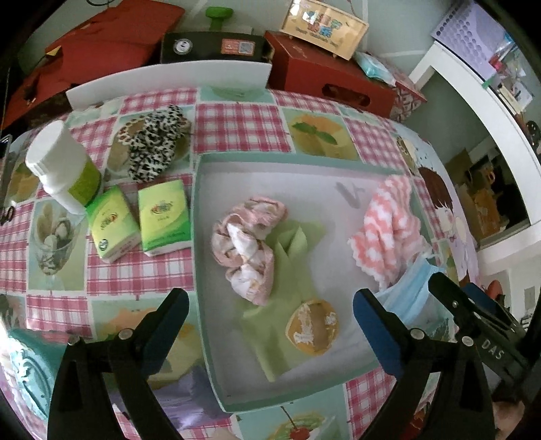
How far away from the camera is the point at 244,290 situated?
0.153 meters

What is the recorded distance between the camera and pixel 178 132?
191mm

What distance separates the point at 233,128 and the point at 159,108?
118 millimetres

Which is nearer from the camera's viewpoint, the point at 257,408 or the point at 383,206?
the point at 257,408

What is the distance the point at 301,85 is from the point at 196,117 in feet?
0.839

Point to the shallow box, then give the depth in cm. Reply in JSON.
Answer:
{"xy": [202, 270], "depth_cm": 16.9}

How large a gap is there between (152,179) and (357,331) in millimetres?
269

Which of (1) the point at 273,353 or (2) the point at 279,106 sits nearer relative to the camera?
(1) the point at 273,353

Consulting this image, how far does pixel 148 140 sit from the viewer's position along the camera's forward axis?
0.182 metres

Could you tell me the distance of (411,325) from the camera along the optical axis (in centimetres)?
20.7

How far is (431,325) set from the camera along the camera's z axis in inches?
8.07

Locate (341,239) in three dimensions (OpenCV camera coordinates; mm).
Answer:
(80, 7, 222)

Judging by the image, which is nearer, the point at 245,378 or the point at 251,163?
the point at 245,378

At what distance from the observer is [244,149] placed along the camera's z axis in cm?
23.5

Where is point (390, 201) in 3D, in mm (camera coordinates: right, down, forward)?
(128, -33, 191)

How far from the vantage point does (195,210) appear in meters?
0.171

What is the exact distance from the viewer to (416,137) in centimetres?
39.3

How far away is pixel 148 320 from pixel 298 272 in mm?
133
